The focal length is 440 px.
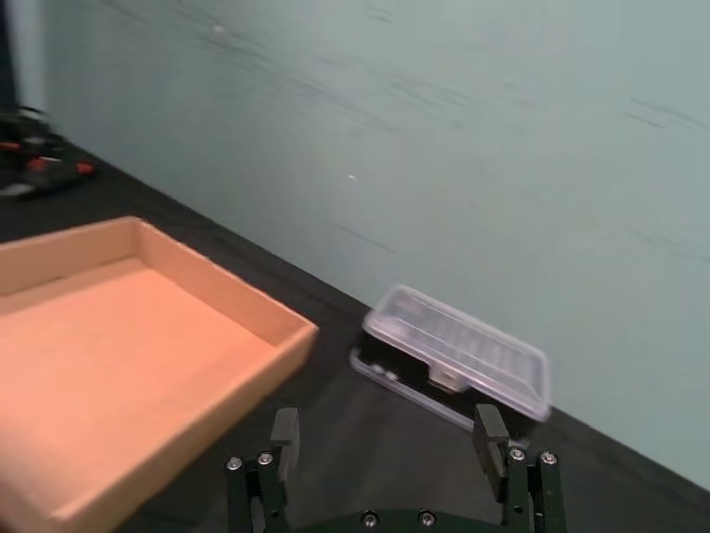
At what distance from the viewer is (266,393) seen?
317 mm

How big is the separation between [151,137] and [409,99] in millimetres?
566

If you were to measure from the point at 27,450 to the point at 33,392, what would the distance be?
0.133 feet

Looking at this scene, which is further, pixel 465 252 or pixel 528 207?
pixel 465 252

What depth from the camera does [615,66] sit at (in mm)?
526

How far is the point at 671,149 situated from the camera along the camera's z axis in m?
0.526

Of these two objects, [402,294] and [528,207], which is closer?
[402,294]

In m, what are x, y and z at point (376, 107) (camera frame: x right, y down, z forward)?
(0.035, -0.247, 0.673)

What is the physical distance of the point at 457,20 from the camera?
1.926ft

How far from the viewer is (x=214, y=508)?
234 mm

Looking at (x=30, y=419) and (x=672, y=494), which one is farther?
(x=672, y=494)

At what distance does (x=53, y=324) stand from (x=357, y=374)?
229 mm

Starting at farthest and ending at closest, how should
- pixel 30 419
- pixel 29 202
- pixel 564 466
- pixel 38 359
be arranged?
pixel 29 202 → pixel 564 466 → pixel 38 359 → pixel 30 419

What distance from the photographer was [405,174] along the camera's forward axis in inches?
26.97

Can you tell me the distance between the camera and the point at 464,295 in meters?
0.702

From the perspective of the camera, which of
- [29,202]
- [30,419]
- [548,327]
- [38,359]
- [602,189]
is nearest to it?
[30,419]

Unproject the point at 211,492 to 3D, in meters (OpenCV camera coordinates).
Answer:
(-0.079, 0.125, 0.241)

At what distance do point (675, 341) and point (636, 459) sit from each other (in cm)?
27.8

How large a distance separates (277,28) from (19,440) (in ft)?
2.224

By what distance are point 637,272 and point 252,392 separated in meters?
0.542

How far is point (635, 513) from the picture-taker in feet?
1.088

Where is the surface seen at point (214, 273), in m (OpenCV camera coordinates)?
(-0.118, 0.005, 0.369)

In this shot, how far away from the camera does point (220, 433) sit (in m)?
0.270
